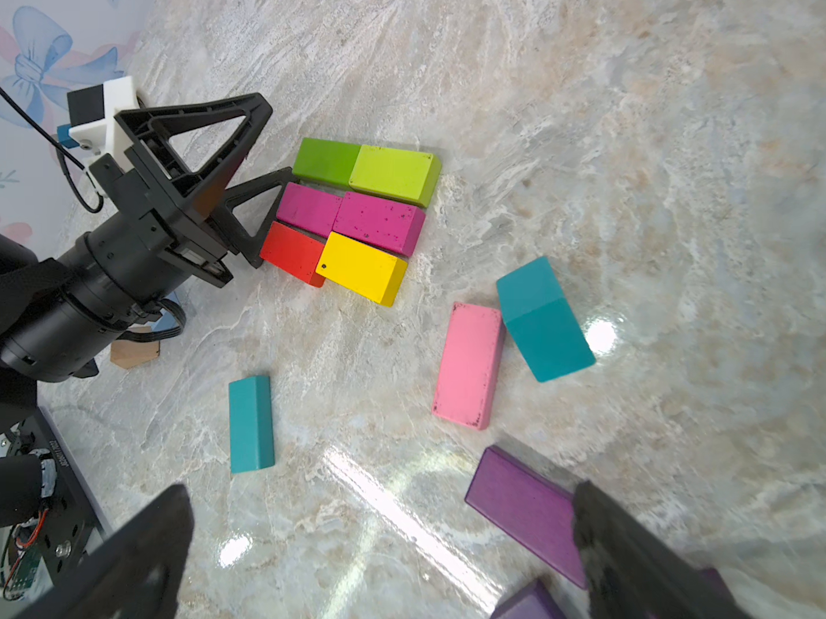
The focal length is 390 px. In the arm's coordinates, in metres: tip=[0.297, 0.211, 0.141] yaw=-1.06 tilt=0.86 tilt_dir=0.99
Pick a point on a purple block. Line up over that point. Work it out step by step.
Purple block: at (523, 512)
Where the gripper would land: (501, 453)
Gap right in the picture ≈ 0.008 m
Gap up in the picture ≈ -0.024 m
Picture right, in the arm's axes = (cos(yaw), sin(yaw)) = (cos(-1.06), sin(-1.06)) = (0.489, -0.872)
Picture up, in the arm's axes = (-sin(yaw), cos(yaw)) = (0.872, 0.489)
Move = gap right · picture right + gap up · picture up = 0.008 · (0.489, -0.872) + (-0.024) · (0.872, 0.489) = (-0.017, -0.019) m
Target = tip + move = (0.297, 0.211) + (-0.017, -0.019) = (0.280, 0.192) m
Length of the move = √((-0.017)² + (-0.019)²) = 0.025 m
Lined up before moving (within 0.02 m)? 0.025 ≥ 0.02, so no
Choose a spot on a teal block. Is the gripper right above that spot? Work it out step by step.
Teal block: at (542, 321)
Where the gripper would land: (501, 453)
Gap right in the picture ≈ 0.026 m
Gap up in the picture ≈ 0.059 m
Picture right, in the arm's axes = (cos(yaw), sin(yaw)) = (cos(-1.06), sin(-1.06)) = (0.489, -0.872)
Picture up, in the arm's axes = (-sin(yaw), cos(yaw)) = (0.872, 0.489)
Move = gap right · picture right + gap up · picture up = 0.026 · (0.489, -0.872) + 0.059 · (0.872, 0.489) = (0.064, 0.006) m
Target = tip + move = (0.297, 0.211) + (0.064, 0.006) = (0.361, 0.217) m
Length of the move = √(0.064² + 0.006²) = 0.064 m
Lined up (within 0.02 m)? 0.064 ≥ 0.02, so no
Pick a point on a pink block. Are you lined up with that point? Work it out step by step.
Pink block: at (470, 366)
Where the gripper would land: (501, 453)
Gap right in the picture ≈ -0.014 m
Gap up in the picture ≈ 0.040 m
Picture right, in the arm's axes = (cos(yaw), sin(yaw)) = (cos(-1.06), sin(-1.06)) = (0.489, -0.872)
Picture up, in the arm's axes = (-sin(yaw), cos(yaw)) = (0.872, 0.489)
Move = gap right · picture right + gap up · picture up = -0.014 · (0.489, -0.872) + 0.040 · (0.872, 0.489) = (0.028, 0.032) m
Target = tip + move = (0.297, 0.211) + (0.028, 0.032) = (0.325, 0.243) m
Length of the move = √(0.028² + 0.032²) = 0.043 m
Lined up (within 0.02 m)? 0.043 ≥ 0.02, so no
